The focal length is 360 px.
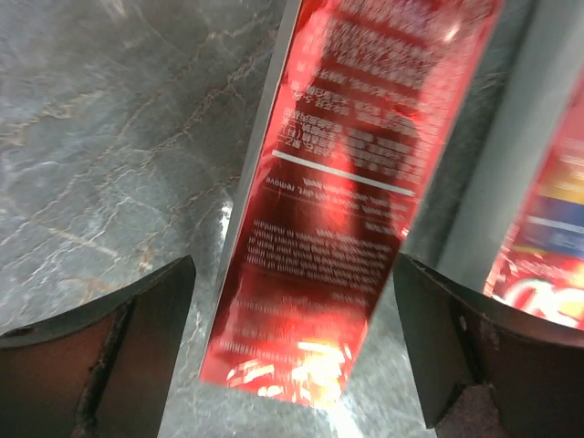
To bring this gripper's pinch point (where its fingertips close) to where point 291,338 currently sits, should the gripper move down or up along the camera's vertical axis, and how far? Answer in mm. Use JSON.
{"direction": "down", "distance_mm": 25}

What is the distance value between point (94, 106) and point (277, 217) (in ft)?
0.297

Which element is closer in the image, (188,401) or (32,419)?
(32,419)

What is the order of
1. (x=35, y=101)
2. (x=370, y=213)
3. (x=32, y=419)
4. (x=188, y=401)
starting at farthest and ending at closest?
(x=188, y=401), (x=35, y=101), (x=370, y=213), (x=32, y=419)

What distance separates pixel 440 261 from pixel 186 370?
0.137 meters

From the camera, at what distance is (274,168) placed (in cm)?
11.1

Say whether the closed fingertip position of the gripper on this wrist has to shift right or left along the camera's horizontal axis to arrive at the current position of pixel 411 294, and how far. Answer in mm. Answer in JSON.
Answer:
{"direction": "right", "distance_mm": 42}

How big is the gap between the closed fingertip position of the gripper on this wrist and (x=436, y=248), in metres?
0.068

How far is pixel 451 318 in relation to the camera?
0.309 feet

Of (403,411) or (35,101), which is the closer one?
(35,101)

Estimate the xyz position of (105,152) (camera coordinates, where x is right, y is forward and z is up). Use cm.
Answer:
(-8.0, 14.7, 2.8)

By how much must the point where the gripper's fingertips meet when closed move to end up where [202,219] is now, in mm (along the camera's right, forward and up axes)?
(-40, 8, 19)

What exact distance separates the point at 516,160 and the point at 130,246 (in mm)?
159

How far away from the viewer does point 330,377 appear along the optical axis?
0.135 meters

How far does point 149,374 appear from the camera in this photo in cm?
10.4

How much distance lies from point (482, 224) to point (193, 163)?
0.117 m

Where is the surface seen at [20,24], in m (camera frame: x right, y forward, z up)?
(-0.103, 0.132, 0.073)

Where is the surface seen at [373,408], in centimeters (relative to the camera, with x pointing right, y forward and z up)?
(4.2, 19.4, -10.3)

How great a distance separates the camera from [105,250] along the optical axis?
160 mm

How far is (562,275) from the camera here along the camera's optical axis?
0.130 m

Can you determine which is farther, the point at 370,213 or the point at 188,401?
the point at 188,401

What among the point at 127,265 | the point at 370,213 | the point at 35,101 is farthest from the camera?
the point at 127,265

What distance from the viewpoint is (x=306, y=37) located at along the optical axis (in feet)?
0.329

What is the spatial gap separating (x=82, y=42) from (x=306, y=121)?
0.096 metres

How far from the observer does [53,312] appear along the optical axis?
0.554 ft

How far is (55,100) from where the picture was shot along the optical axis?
14.0 cm

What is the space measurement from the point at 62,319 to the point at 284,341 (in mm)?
72
